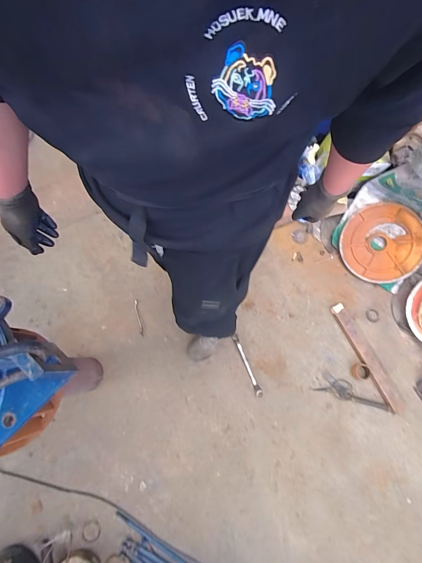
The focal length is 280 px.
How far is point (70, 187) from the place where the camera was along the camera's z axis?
5.210 feet

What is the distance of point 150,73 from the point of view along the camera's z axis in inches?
7.87

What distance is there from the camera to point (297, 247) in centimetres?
149.5

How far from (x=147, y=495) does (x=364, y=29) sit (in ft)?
4.958

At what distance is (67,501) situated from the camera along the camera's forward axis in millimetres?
1153

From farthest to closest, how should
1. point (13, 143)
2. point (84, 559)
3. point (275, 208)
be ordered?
1. point (84, 559)
2. point (13, 143)
3. point (275, 208)

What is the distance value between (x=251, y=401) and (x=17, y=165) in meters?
1.214

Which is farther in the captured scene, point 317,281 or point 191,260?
point 317,281

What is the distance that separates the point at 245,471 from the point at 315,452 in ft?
1.069

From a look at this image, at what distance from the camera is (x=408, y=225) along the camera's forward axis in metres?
1.380

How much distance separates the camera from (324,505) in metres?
1.168

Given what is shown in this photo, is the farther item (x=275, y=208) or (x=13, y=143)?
(x=13, y=143)

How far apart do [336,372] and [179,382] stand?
29.84 inches

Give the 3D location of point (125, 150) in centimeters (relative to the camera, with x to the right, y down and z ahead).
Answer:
(-8.6, -13.2, 28.5)

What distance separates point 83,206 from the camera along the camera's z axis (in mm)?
1575

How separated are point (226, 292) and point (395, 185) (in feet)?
3.860

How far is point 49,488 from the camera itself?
117.9 centimetres

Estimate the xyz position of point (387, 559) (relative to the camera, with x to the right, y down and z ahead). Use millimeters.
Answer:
(733, 1154, 1113)

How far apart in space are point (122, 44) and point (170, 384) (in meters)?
1.300

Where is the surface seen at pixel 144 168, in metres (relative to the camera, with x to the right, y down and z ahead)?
(-0.070, -0.119, 0.296)

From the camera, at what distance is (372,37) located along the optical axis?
0.163 metres

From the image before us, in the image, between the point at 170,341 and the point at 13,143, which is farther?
the point at 170,341

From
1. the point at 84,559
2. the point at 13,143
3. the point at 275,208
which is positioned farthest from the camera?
the point at 84,559
